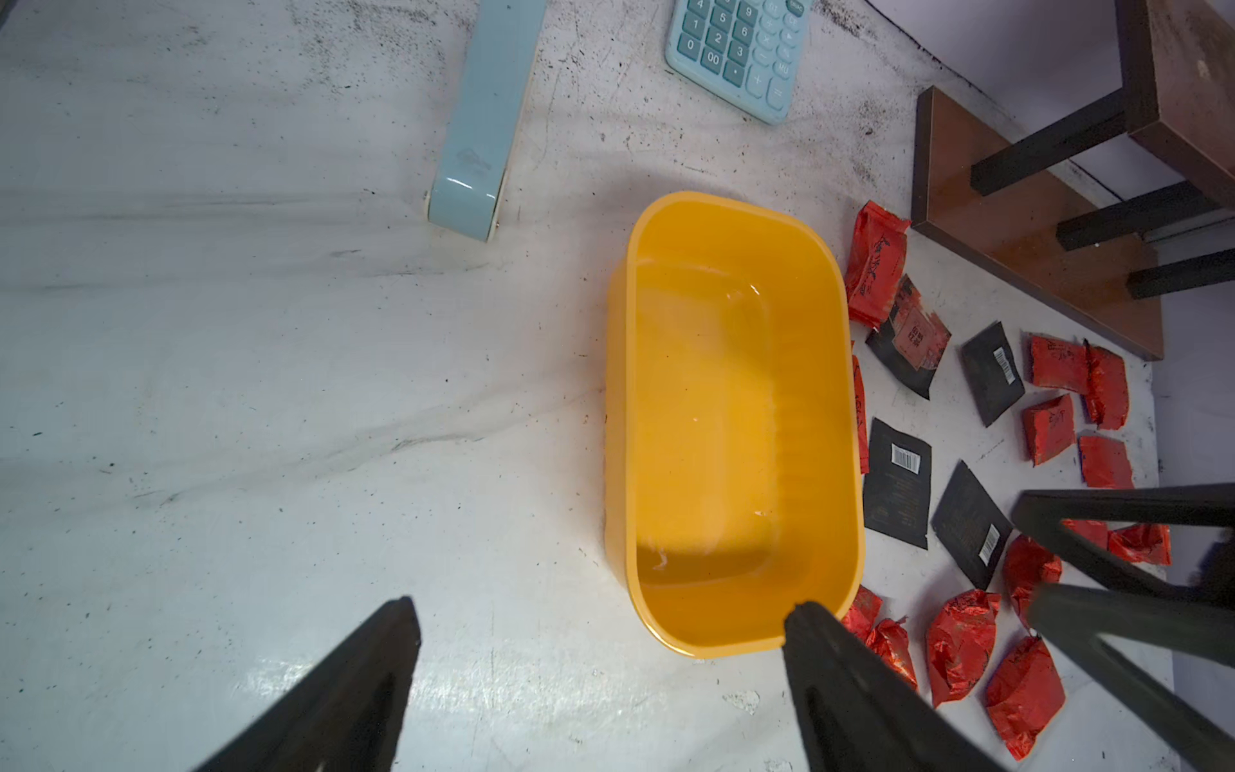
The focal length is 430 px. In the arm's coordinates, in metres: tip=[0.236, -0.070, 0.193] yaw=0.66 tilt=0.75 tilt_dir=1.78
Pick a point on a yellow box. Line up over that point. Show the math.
Yellow box: at (735, 426)
Where the gripper would land: (494, 530)
Error right in the image ~ 0.172 m
Error up in the image ~ 0.060 m
Image right, in the arm's axes = (cos(yaw), sin(yaw)) = (cos(0.66), sin(0.66)) = (0.790, 0.613)
Image up, in the arm's axes = (-sin(yaw), cos(yaw)) = (-0.613, 0.790)
Move = error right * image right + error up * image up = 0.172 * (0.790, 0.613) + 0.060 * (-0.613, 0.790) = (0.099, 0.153) m
Target = tip + move = (0.236, -0.070) + (0.099, 0.153) = (0.335, 0.083) m
Distance to move = sqrt(0.099**2 + 0.153**2) = 0.182 m
Lined up before moving (within 0.02 m)? 0.182 >= 0.02, so no
